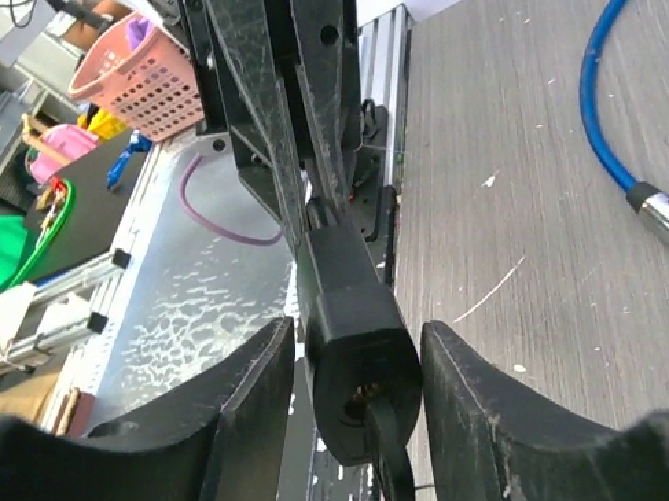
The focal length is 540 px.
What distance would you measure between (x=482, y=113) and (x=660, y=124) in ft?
0.584

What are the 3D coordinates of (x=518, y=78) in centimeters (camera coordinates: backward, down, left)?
(-54.9, -17.7, -19.0)

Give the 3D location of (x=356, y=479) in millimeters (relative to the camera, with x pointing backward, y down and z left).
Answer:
(-427, 184, -18)

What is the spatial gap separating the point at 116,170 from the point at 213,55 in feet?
3.306

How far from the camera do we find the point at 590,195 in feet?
1.397

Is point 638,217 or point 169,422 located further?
point 638,217

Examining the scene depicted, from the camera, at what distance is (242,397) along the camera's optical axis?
8.9 centimetres

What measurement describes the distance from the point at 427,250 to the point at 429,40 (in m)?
0.326

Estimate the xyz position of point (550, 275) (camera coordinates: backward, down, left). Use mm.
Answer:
(-412, 19, -169)

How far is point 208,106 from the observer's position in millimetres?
243

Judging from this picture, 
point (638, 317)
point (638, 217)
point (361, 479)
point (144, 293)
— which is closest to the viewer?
point (638, 317)

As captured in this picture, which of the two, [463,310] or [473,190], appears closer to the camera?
[463,310]

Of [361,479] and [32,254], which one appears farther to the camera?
[32,254]

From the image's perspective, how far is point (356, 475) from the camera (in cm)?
42.9

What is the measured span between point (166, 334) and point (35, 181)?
372.6 cm

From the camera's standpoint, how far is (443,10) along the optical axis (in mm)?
704

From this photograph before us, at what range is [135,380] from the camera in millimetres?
698

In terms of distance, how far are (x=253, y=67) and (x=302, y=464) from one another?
14.44 inches

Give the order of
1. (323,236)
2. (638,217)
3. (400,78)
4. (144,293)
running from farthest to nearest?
1. (144,293)
2. (400,78)
3. (638,217)
4. (323,236)

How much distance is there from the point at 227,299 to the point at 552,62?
0.447 m

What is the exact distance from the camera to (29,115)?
11.668ft

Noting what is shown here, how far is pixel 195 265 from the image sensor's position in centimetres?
75.1

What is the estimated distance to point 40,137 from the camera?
124.31 inches
